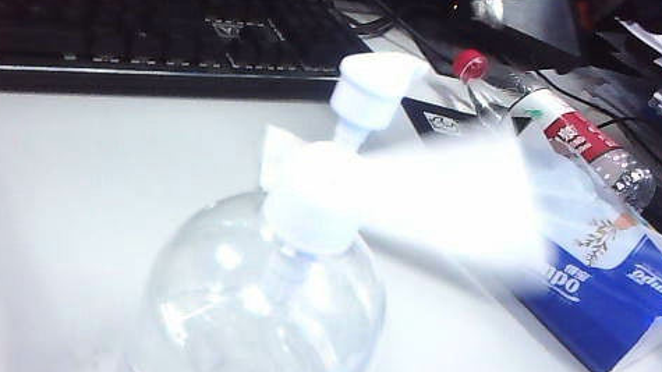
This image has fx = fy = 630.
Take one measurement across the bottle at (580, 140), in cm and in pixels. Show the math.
True size ~ 21.2 cm
Edge pixels: (453, 69), (656, 183)
Apparent size = sqrt((656 - 453)**2 + (183 - 69)**2) = 233 px
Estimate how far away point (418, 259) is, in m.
0.393
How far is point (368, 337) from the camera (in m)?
0.202
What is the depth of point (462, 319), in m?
0.362
